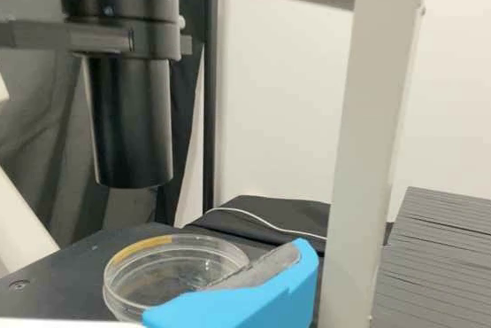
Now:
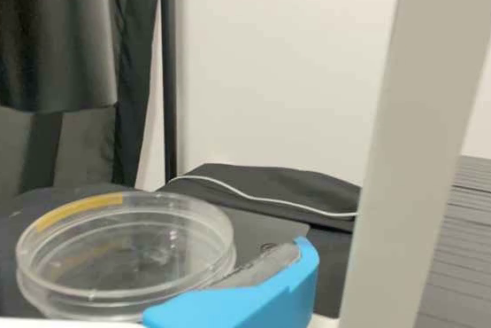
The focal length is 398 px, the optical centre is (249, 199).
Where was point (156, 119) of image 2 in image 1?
[196, 155]
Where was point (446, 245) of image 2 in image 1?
[435, 281]
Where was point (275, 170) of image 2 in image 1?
[303, 203]
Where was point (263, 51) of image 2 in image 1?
[293, 97]
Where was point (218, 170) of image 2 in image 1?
[251, 202]
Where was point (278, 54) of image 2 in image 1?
[307, 99]
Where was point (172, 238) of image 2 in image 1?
[207, 269]
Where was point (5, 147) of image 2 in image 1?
[67, 180]
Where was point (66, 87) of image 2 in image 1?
[144, 172]
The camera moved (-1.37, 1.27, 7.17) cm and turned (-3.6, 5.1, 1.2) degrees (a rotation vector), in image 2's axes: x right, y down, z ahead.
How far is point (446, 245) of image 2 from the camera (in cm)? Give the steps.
In image 1: (435, 281)
Lens distortion: small
With the camera's turn undone = (435, 281) rotated by (3.6, -5.1, -1.2) degrees = (393, 249)
Parallax in x = 393 - 446 = -53 px
Pixels from centre = 393 - 249 = 144 px
Depth = (focal length · move right - pixels from centre · move ahead) / parallax = (398 · (-1.37) - 144 · 7.17) / (-53) = (-545.26 - 1032.48) / (-53) = -1577.74 / (-53) = 29.8 cm
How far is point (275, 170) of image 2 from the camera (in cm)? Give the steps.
In image 1: (303, 203)
Lens distortion: small
With the camera's turn undone = (303, 203) rotated by (3.6, -5.1, -1.2) degrees = (267, 177)
Parallax in x = 267 - 275 = -8 px, too small to triangulate
Estimated depth ≈ 86.6 cm
